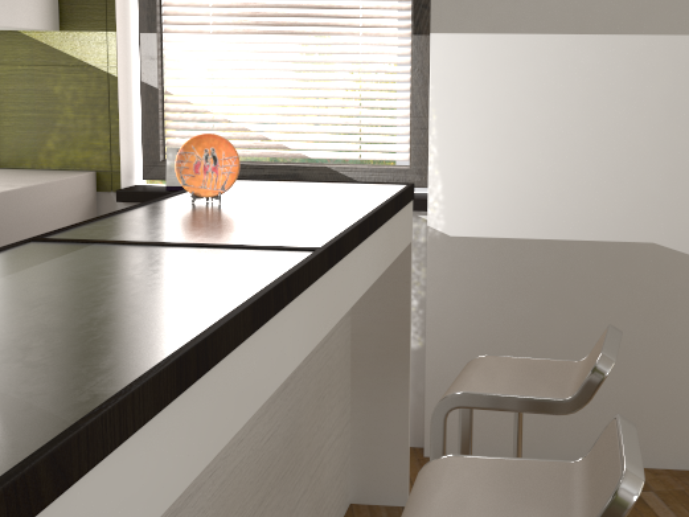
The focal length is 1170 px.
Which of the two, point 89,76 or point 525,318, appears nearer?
point 525,318

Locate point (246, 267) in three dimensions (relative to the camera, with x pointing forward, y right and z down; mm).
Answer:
(2291, -188, 18)

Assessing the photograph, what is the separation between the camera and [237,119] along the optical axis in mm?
4854

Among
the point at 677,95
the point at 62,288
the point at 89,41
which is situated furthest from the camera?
the point at 89,41

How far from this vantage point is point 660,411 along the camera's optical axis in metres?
4.41

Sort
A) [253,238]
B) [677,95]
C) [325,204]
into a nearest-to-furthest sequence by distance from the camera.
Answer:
[253,238] → [325,204] → [677,95]

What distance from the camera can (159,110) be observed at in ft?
16.0

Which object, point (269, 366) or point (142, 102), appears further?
point (142, 102)

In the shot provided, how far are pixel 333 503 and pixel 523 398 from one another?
48.2 inches

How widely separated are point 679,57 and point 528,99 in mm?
568

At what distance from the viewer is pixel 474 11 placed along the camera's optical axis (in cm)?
431

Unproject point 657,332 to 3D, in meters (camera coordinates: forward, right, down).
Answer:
(4.37, 1.19, 0.28)

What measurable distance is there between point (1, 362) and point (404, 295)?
8.19ft

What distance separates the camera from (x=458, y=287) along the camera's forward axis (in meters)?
4.49

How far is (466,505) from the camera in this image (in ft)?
6.88

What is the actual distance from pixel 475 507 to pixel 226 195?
1.71m

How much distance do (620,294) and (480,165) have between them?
0.72m

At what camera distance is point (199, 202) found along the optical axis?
3.35 metres

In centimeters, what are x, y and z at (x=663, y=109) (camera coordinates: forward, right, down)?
(424, 117, -55)

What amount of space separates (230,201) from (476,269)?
1.37m

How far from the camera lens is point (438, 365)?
4.55 m

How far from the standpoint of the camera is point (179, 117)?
4.90m

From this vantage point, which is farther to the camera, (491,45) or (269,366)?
(491,45)
